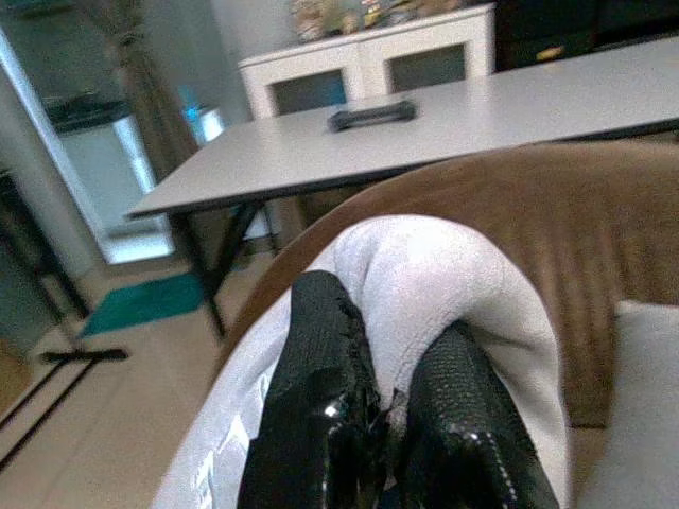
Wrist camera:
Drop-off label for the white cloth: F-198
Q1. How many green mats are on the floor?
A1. There is one green mat on the floor.

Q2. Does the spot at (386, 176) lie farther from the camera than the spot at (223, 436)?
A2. Yes

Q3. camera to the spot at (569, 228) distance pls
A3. Roughly 55 centimeters

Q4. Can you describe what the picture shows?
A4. Black gripper fingers hold a white cloth in front of a brown sofa, with a long light-topped table, a white cabinet and a curtain behind.

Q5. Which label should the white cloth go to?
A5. F-198

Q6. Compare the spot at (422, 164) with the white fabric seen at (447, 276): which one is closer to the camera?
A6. The white fabric seen at (447, 276)

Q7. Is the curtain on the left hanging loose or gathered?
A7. The curtain is gathered and tied back.

